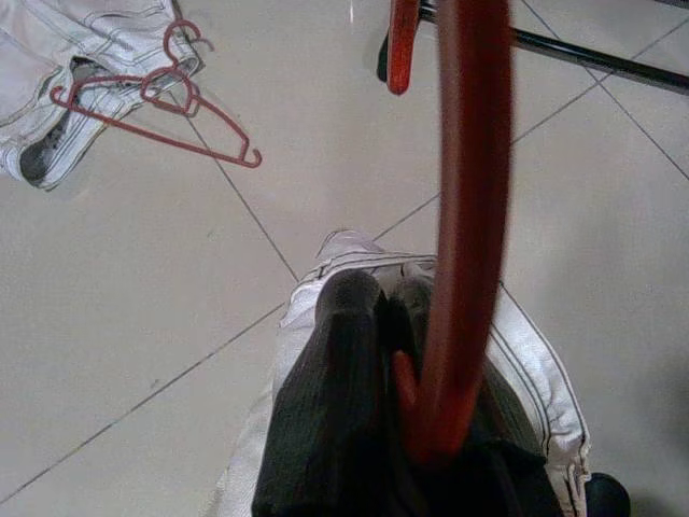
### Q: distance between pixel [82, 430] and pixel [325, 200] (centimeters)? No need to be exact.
49cm

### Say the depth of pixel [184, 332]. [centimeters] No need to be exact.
65cm

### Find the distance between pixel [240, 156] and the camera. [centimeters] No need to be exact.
68cm

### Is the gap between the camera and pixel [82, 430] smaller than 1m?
yes

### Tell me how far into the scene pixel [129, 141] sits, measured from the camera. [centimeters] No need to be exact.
71cm

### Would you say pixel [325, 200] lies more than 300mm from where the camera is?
yes

